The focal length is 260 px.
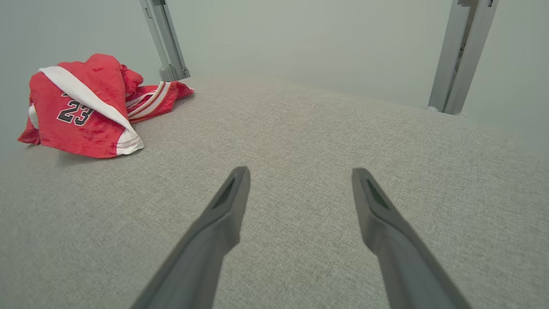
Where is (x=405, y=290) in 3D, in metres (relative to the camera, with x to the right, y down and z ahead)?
(0.032, 0.033, 0.060)

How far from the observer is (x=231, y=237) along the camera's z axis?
0.279ft

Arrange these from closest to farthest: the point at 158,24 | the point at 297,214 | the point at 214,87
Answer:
the point at 297,214, the point at 214,87, the point at 158,24

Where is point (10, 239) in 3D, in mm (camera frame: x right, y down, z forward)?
(-267, 86, 267)

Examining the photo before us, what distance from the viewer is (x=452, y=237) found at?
181 mm

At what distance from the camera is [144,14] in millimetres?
955

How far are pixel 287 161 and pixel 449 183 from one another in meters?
0.154

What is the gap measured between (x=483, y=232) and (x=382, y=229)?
16.5 centimetres

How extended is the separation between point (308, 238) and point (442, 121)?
0.820 feet

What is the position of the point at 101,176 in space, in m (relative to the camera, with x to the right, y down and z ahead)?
(-0.199, 0.026, 0.310)

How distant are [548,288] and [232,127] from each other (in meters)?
0.330

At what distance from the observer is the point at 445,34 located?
1.687 feet

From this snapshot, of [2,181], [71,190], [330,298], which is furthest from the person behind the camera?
[2,181]

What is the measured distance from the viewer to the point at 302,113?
364 mm

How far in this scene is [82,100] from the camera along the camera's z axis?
344mm

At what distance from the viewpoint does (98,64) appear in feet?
1.296

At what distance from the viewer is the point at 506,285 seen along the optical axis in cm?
15.0

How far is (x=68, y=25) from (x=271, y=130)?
85.5 cm

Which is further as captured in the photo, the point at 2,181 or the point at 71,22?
the point at 71,22

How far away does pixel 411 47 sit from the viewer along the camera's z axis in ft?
1.855

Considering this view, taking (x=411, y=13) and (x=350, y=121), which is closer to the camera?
(x=350, y=121)

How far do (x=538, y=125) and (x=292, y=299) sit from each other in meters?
0.637

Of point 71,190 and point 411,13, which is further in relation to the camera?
point 411,13
